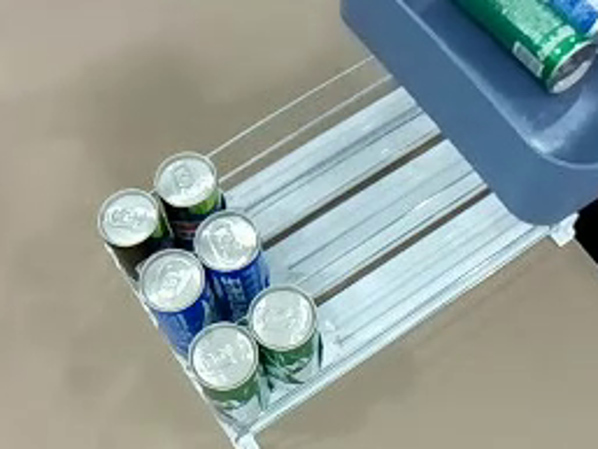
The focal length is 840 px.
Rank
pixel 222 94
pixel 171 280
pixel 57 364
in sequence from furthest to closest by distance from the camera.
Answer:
pixel 222 94 → pixel 57 364 → pixel 171 280

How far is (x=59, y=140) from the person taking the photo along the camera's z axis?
86.2 cm

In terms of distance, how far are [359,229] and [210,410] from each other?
22.1 cm

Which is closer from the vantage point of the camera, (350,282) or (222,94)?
(350,282)

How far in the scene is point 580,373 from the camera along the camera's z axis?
2.395 feet

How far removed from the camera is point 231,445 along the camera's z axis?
0.719m

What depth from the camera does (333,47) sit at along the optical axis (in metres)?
0.895

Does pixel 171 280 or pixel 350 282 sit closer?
pixel 171 280

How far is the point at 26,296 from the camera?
788 millimetres

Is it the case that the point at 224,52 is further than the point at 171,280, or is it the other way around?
the point at 224,52

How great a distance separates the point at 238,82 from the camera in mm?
881

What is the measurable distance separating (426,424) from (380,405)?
1.75 inches

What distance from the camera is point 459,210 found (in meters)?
0.800

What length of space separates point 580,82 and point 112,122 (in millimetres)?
480

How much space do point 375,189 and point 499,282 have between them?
14.9 cm

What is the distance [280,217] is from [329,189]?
0.056 m

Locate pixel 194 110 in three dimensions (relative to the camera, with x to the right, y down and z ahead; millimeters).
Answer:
(-109, -120, 869)

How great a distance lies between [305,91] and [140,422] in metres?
0.377

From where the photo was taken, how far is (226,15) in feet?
3.020

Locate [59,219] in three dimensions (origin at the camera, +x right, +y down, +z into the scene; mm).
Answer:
(-241, -7, 823)

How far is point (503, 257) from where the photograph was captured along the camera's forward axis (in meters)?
0.776

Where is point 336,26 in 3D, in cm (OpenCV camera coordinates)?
(4.1, -21.9, 90.9)

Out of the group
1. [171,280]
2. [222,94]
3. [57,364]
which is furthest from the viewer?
[222,94]
